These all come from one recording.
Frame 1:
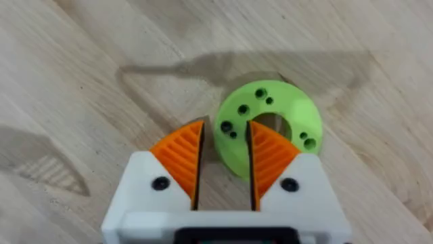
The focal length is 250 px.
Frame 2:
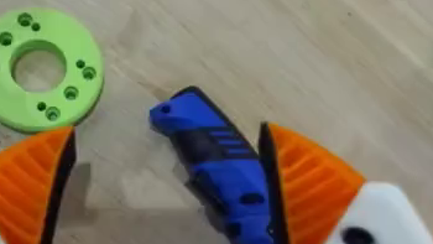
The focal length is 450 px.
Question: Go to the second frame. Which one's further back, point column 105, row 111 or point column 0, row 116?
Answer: That's point column 105, row 111.

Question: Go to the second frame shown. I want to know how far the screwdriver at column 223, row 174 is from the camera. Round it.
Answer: Maybe 30 cm.

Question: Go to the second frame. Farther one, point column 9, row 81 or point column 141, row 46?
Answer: Point column 141, row 46 is deeper.

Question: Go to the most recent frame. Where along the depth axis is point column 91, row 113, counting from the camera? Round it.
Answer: About 32 cm.

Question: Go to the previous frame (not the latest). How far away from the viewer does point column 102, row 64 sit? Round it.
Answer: Approximately 21 cm.

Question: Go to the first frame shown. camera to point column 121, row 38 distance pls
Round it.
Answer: Around 21 cm.

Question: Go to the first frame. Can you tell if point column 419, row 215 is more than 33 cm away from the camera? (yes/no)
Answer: No

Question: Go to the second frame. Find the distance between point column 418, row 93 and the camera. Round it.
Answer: Point column 418, row 93 sits about 43 cm away.

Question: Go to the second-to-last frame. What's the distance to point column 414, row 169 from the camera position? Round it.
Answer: Around 23 cm.

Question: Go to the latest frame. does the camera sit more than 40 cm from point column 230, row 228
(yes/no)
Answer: No

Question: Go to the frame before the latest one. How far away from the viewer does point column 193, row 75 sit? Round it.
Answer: I'd estimate 21 cm.

